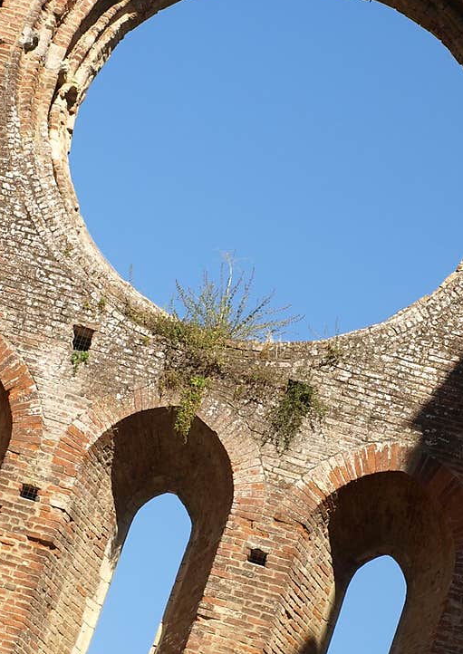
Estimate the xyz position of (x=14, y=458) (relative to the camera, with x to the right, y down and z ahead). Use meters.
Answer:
(-1.96, 1.19, 16.08)

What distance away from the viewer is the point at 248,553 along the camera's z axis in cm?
1590

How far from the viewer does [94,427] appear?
1625cm

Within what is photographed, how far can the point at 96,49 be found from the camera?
1853 centimetres

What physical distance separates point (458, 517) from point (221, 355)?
265 centimetres

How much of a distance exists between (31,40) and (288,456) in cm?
499

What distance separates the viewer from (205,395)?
54.2ft

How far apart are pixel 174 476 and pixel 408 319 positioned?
2.69 meters

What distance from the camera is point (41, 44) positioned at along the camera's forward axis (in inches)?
706

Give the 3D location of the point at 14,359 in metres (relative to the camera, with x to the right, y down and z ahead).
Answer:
(-2.01, 0.30, 16.42)

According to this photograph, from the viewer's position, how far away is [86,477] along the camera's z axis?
1628cm

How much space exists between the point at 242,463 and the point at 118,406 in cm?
126

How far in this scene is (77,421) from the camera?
53.3 ft

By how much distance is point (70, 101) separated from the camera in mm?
18362

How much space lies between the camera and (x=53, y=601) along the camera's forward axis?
15.9 meters

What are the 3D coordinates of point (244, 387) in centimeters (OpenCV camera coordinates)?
(12, 56, 1664)

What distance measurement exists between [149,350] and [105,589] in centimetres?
227

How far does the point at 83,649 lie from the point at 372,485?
3.05m
